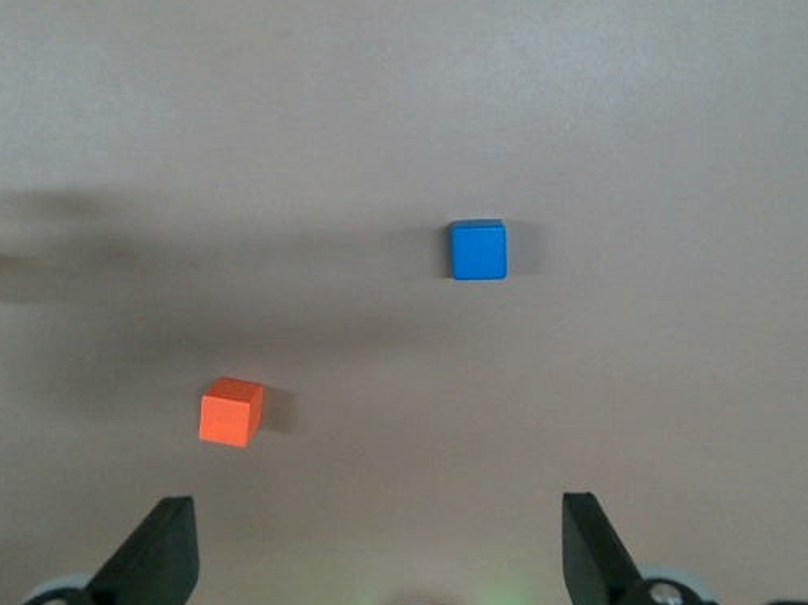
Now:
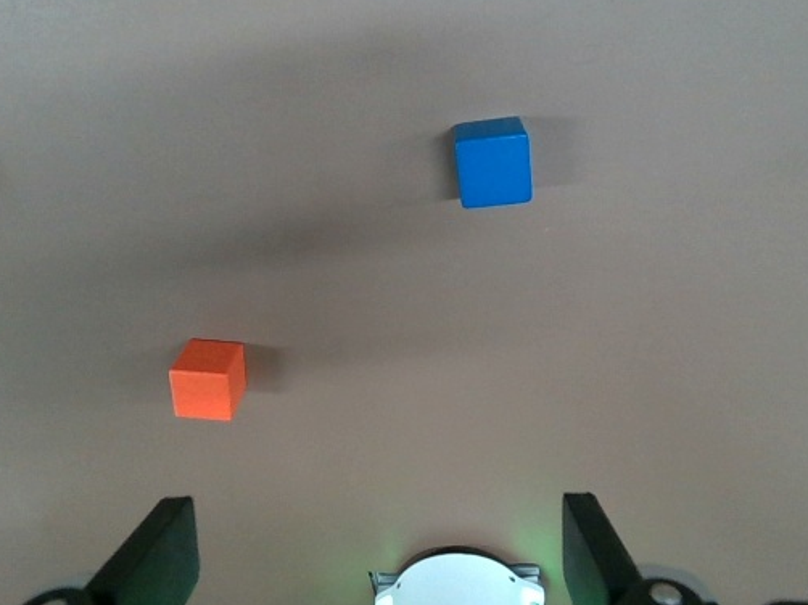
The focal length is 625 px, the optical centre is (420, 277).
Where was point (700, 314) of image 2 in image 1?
[641, 392]
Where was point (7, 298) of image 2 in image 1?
[78, 328]
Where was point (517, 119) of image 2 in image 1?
[499, 220]
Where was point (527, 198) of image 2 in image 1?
[503, 275]
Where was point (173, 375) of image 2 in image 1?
[204, 400]
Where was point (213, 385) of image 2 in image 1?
[236, 412]
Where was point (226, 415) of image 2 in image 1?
[242, 442]
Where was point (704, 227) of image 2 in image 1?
[641, 317]
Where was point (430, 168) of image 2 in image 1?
[431, 252]
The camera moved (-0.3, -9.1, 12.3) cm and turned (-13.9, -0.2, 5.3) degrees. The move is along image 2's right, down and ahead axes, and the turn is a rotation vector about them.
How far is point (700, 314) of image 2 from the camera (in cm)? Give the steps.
Match in image 1: (641, 392)
Lens distortion: small
Corrected for the turn = (641, 392) rotated by (13.9, 0.2, -5.3) degrees = (644, 219)
Parallax in y = 219 - 314 = -95 px
Pixels from centre = 219 - 277 = -58 px
Depth = (focal length * move down - pixels from centre * move ahead) / parallax = (625 * (-9.1) - (-58) * 12.3) / (-95) = (-5687.5 - (-713.4)) / (-95) = -4974.1 / (-95) = 52.4 cm
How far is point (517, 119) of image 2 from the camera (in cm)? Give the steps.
Match in image 1: (499, 220)
Lens distortion: small
Corrected for the turn = (499, 220) rotated by (13.9, 0.2, -5.3) degrees = (492, 53)
Parallax in y = 53 - 119 = -66 px
Pixels from centre = 53 - 277 = -224 px
Depth = (focal length * move down - pixels from centre * move ahead) / parallax = (625 * (-9.1) - (-224) * 12.3) / (-66) = (-5687.5 - (-2755.2)) / (-66) = -2932.3 / (-66) = 44.4 cm
